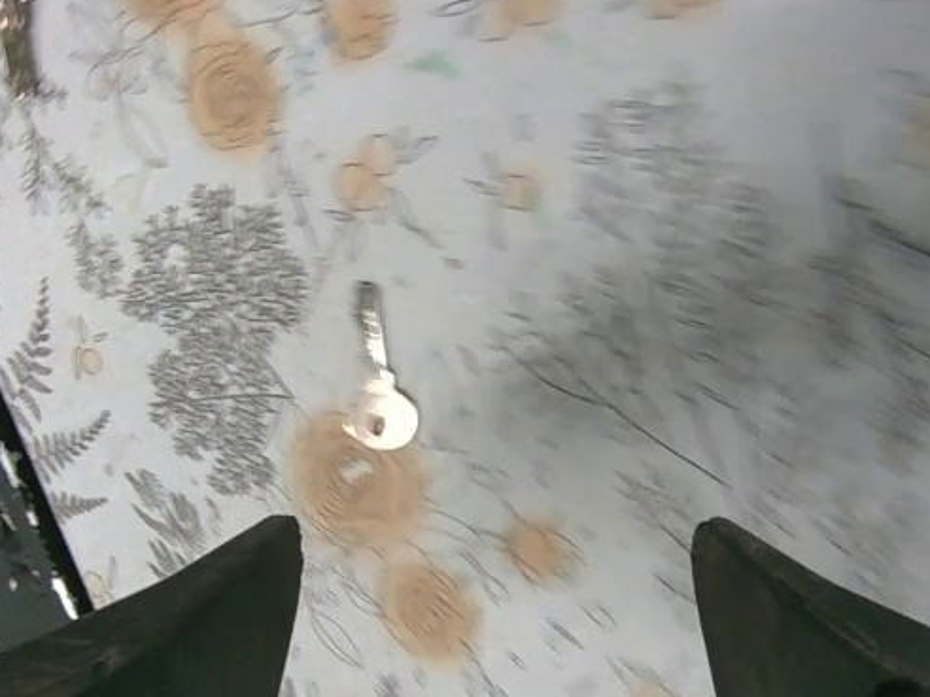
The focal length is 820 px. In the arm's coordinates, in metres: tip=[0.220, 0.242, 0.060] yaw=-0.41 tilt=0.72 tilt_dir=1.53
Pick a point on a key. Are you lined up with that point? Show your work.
Key: pixel (384, 420)
Where the gripper would land, going straight down: (571, 459)
Error right in the image ≈ -0.051 m
Error up in the image ≈ 0.007 m
Image right, in the arm's axes = (cos(yaw), sin(yaw)) = (cos(-0.41), sin(-0.41)) = (0.917, -0.399)
Image up, in the arm's axes = (-sin(yaw), cos(yaw)) = (0.399, 0.917)
Move = error right · image right + error up · image up = -0.051 · (0.917, -0.399) + 0.007 · (0.399, 0.917) = (-0.044, 0.027) m
Goal = tip + move = (0.220, 0.242) + (-0.044, 0.027) = (0.176, 0.269) m
Length of the move = √((-0.044)² + 0.027²) = 0.052 m
Lined up (within 0.02 m)? 0.052 ≥ 0.02, so no
